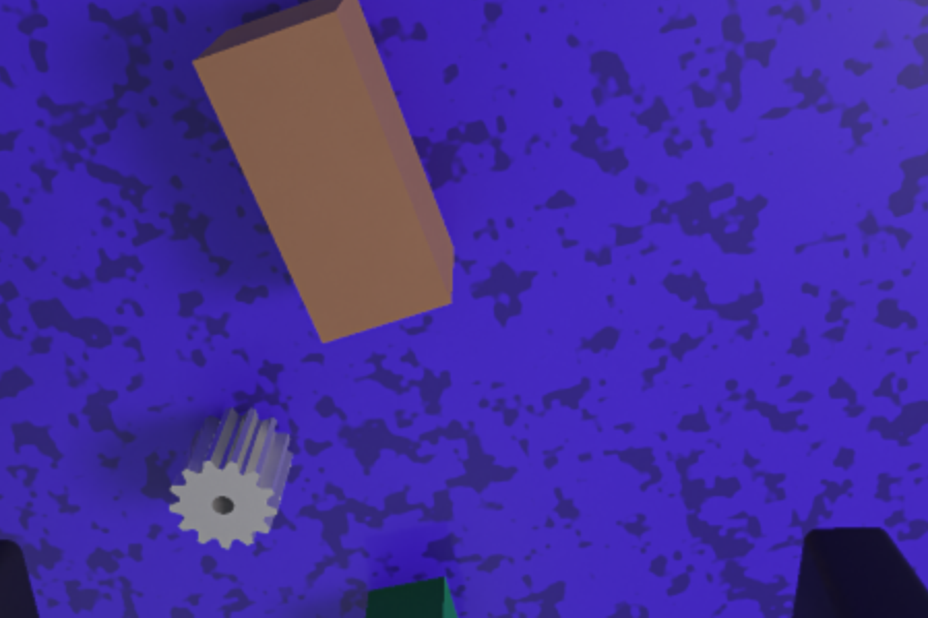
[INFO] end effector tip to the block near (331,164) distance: 107mm.
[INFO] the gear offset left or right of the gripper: 52mm to the left.
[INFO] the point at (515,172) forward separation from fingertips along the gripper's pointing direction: 133mm.
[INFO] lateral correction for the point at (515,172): 16mm to the right.
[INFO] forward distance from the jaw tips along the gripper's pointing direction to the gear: 107mm.
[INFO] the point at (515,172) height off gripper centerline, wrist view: 4mm up.
